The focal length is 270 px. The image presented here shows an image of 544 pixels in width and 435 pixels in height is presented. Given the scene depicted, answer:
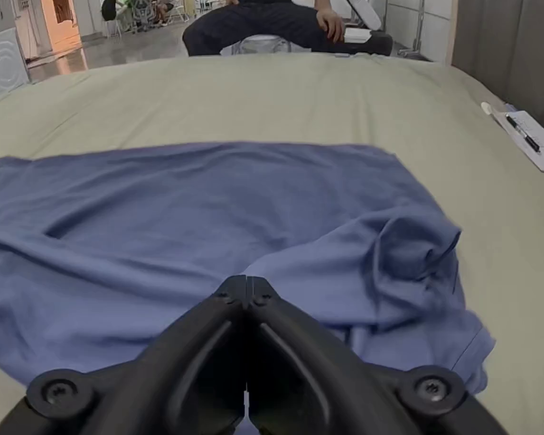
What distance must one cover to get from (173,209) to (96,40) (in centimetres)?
725.4

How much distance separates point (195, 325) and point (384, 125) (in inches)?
17.14

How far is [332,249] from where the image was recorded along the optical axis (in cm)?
21.4

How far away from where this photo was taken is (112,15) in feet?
13.43

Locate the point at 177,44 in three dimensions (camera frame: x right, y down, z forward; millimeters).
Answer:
(-1448, -2653, 3405)

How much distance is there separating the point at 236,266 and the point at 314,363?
175mm

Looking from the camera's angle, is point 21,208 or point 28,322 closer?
point 28,322

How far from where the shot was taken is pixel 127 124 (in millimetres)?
416

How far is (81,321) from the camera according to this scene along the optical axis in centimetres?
18.0

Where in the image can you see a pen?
(525, 134)

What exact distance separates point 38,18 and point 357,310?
8429 millimetres

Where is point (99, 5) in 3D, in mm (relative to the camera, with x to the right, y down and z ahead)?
(-4024, -4836, 4062)

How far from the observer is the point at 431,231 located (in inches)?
7.56

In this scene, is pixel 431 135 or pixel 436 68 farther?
pixel 436 68

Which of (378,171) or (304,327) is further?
(378,171)

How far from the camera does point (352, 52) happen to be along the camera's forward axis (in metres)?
1.93

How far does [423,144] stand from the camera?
14.41 inches

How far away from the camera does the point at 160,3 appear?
441.4cm
